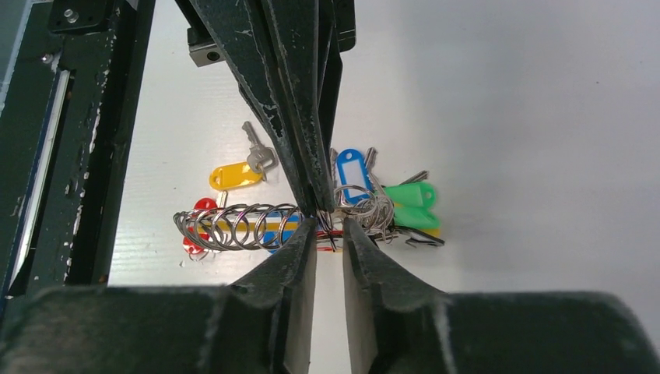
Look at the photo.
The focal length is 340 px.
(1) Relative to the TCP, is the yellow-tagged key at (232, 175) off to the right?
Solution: no
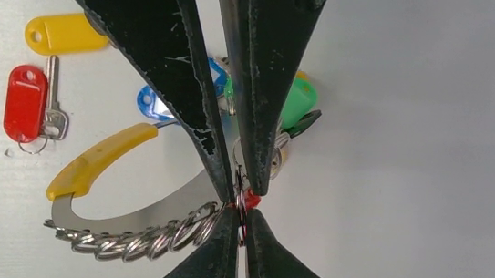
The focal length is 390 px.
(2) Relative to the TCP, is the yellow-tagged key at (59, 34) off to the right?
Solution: no
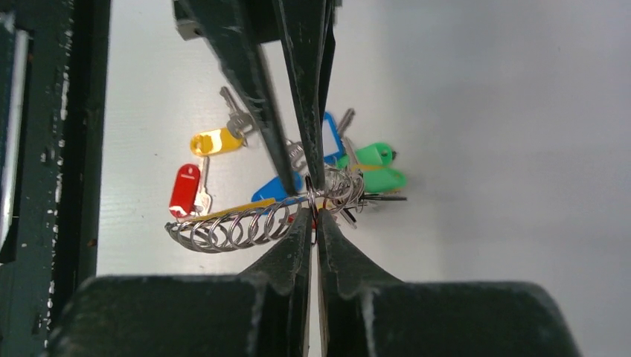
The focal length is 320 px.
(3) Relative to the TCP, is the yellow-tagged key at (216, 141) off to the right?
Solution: no
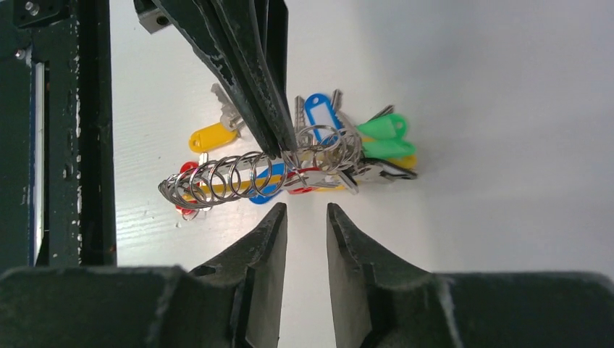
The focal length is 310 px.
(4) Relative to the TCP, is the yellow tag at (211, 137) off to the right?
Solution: no
